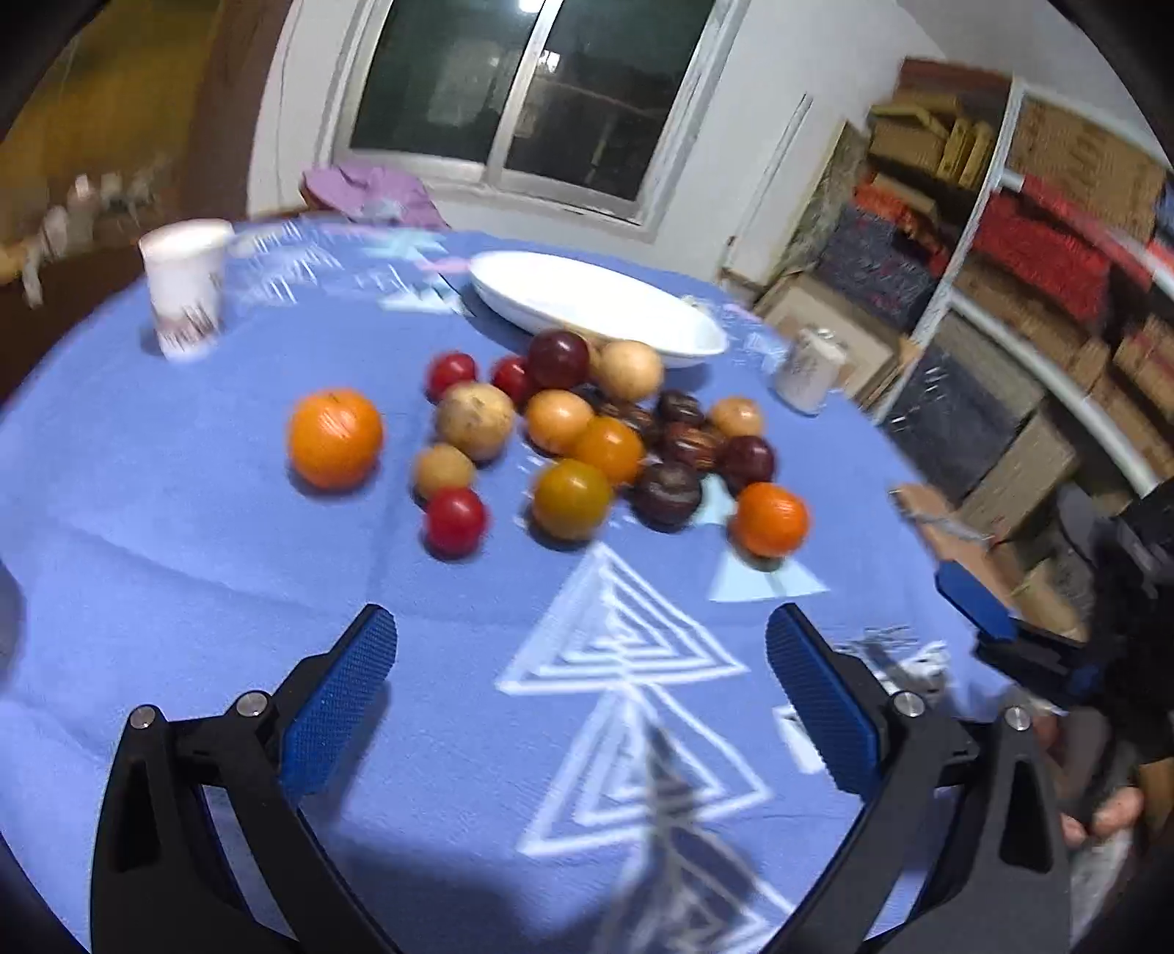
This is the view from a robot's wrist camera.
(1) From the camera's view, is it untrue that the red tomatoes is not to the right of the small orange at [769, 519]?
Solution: No.
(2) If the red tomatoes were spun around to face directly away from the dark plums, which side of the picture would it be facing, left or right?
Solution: Left.
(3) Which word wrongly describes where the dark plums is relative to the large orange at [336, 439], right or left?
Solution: Left.
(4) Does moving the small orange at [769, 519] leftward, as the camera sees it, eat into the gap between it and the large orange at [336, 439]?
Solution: Yes.
